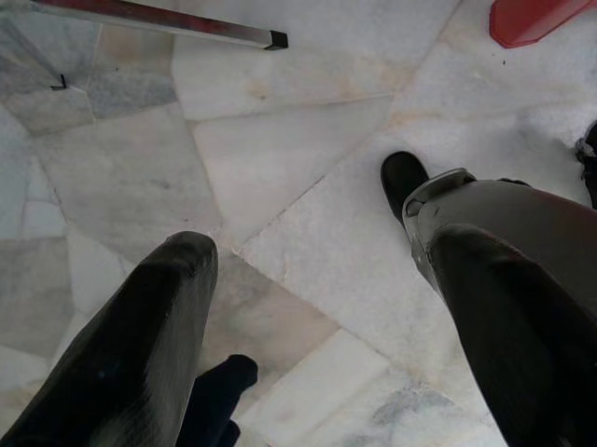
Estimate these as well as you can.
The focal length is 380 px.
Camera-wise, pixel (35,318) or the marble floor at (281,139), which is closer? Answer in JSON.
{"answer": "marble floor at (281,139)"}
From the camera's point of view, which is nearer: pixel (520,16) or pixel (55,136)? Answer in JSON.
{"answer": "pixel (520,16)"}
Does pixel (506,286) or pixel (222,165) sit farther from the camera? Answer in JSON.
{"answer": "pixel (222,165)"}
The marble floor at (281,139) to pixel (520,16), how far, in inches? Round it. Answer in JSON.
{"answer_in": 14}
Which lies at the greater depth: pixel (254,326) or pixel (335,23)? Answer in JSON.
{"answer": "pixel (254,326)"}
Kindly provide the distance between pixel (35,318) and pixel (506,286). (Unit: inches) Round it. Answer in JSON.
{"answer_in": 38}
